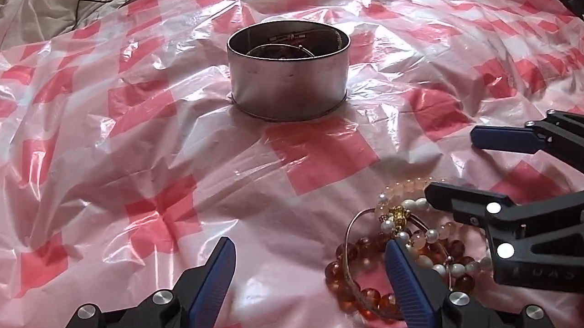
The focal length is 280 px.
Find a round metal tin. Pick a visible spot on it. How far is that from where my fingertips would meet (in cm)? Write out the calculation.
Where the fingertips would meet: pixel (307, 244), depth ≈ 13.1 cm
Round metal tin: pixel (288, 74), depth ≈ 18.0 cm
Forward = object depth - fingertip depth = 18.0 - 13.1 = 4.9 cm
Right of the fingertips ≈ -1.3 cm
Down from the fingertips ≈ -9.9 cm
Total distance = sqrt(forward^2 + right^2 + down^2) = sqrt(4.9^2 + (-1.3)^2 + (-9.9)^2) = 11.1 cm
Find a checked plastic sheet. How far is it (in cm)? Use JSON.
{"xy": [128, 156], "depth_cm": 16.7}
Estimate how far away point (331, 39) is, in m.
0.227
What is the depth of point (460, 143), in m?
0.191
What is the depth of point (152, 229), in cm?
14.8
